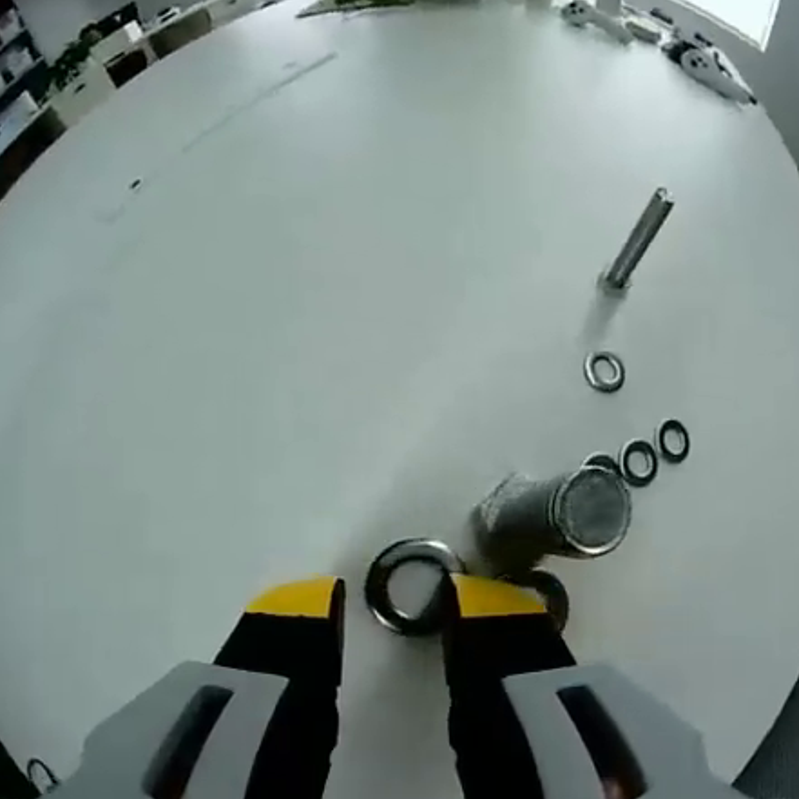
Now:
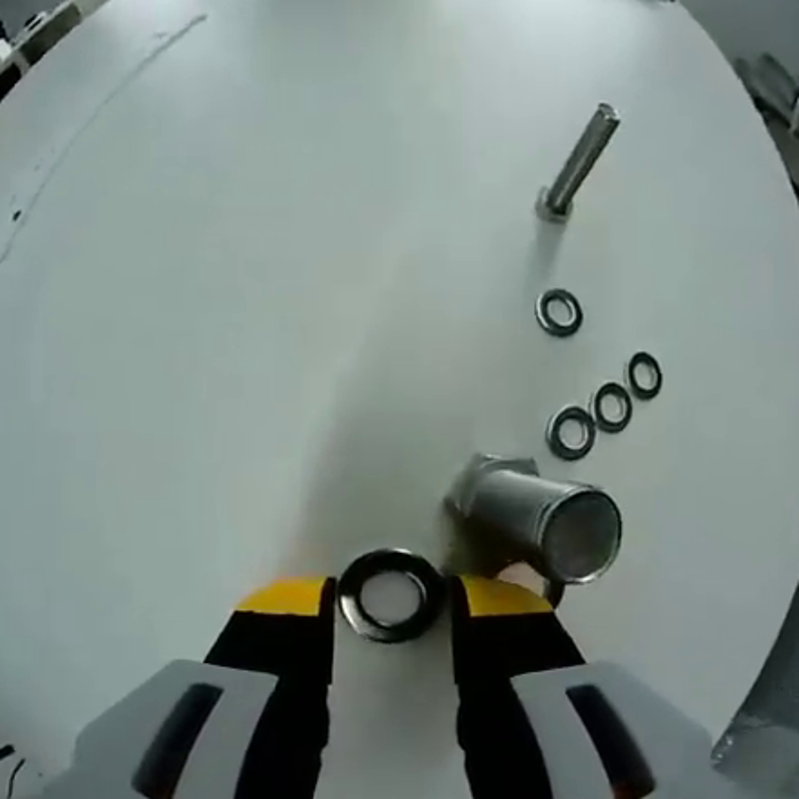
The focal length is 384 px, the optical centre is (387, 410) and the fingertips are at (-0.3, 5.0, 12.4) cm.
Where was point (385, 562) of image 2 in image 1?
[414, 553]
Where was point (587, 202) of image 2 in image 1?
[643, 280]
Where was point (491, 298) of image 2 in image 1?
[546, 349]
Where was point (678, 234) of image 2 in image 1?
[724, 321]
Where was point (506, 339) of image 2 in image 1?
[551, 387]
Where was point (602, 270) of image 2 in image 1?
[650, 343]
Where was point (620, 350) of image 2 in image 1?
[654, 414]
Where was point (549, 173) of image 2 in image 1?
[614, 252]
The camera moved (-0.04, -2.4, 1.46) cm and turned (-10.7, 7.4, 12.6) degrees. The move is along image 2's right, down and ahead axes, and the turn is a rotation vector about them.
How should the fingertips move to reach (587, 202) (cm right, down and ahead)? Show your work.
Same point in image 1: (643, 280)
Lens distortion: too large to triangulate
Depth by eye ≈ 13.8 cm
Right of the camera ≈ 9.1 cm
Down from the camera ≈ -9.5 cm
From the fingertips = (right, down, depth) − fingertips = (9.1, -9.5, 13.8) − (-0.3, 5.0, 12.4) = (9.4, -14.5, 1.4) cm
Would the fingertips close on that exact spot? no
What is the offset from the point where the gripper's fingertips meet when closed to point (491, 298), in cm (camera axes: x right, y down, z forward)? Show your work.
Same point in image 1: (546, 349)
Lens distortion: small
Without the rotation = (546, 349) rotated by (10.7, -7.4, -12.6) degrees = (473, 248)
Parallax in y = 248 − 298 = -50 px
Pixels from centre = 248 − 410 = -162 px
Depth = (focal length × move down − pixels from centre × move ahead) ÷ parallax = (384 × (-2.4) − (-162) × 1.46) ÷ (-50) = (-921.6 − (-236.52)) ÷ (-50) = -685.08 ÷ (-50) = 13.7 cm
Right of the camera ≈ 3.9 cm
Down from the camera ≈ -4.2 cm
From the fingertips = (right, down, depth) − fingertips = (3.9, -4.2, 13.7) − (-0.3, 5.0, 12.4) = (4.2, -9.2, 1.3) cm
Would the fingertips close on that exact spot? no
